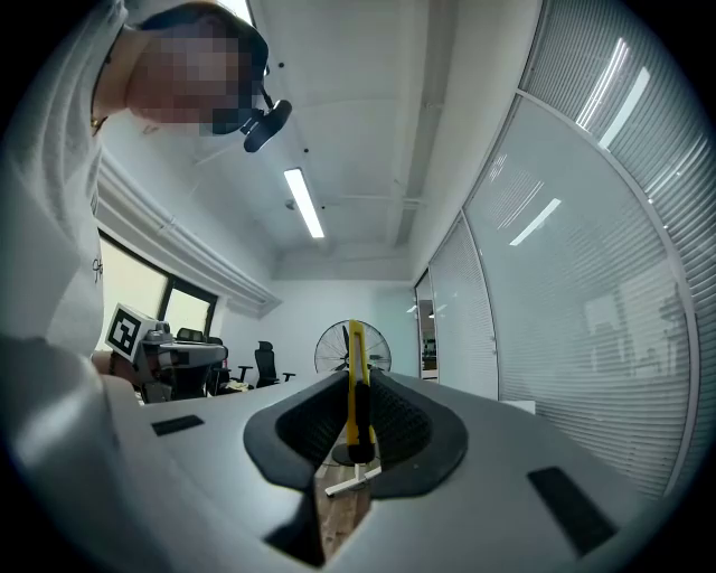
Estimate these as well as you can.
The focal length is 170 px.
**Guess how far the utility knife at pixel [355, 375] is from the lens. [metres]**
0.104 m.

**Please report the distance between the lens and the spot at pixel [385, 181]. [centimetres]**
240.3 cm.

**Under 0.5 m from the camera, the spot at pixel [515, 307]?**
No.

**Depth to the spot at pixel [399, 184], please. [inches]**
90.6 in.

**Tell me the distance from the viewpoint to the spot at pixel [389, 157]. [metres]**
2.010 m.

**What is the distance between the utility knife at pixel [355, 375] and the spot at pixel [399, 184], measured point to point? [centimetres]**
280.2 cm.

